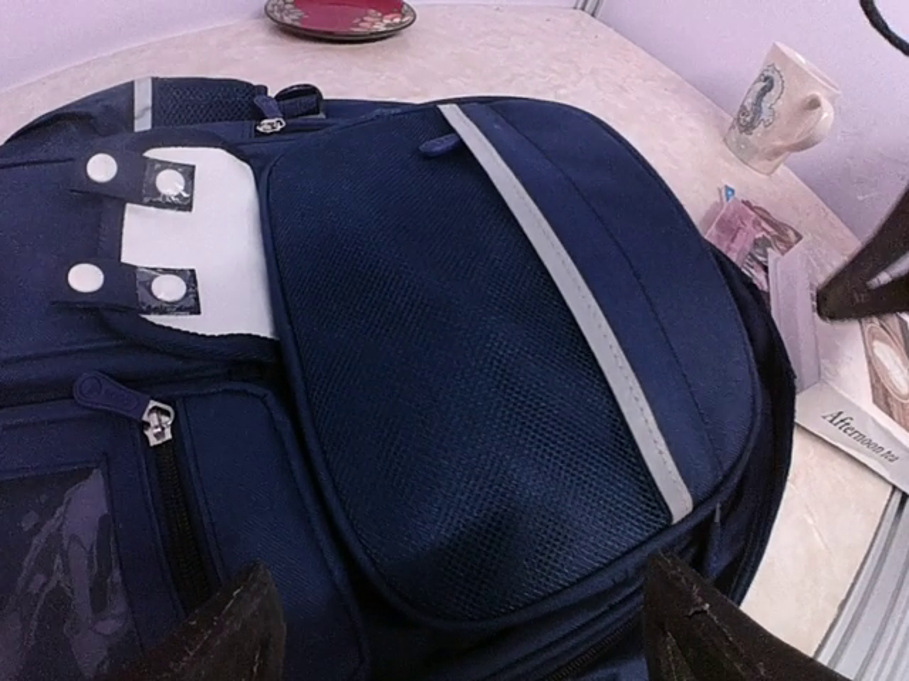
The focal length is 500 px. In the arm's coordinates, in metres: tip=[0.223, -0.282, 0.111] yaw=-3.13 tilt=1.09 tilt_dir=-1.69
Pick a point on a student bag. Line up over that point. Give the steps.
Student bag: pixel (469, 369)
Where the gripper would land: (426, 607)
Gap right in the image ≈ 0.010 m
Gap up in the image ≈ 0.072 m
Image right, in the arm's axes = (cos(yaw), sin(yaw)) = (cos(-3.13), sin(-3.13)) = (-1.000, -0.012)
Image up, in the arm's axes = (-sin(yaw), cos(yaw)) = (0.012, -1.000)
Move = gap right × image right + gap up × image up = 0.010 × (-1.000, -0.012) + 0.072 × (0.012, -1.000) = (-0.009, -0.072) m
Target = tip + move = (0.223, -0.282) + (-0.009, -0.072) = (0.214, -0.354) m
Length of the move = √((-0.009)² + (-0.072)²) = 0.073 m
Lined up already (within 0.02 m)? 0.073 ≥ 0.02, so no
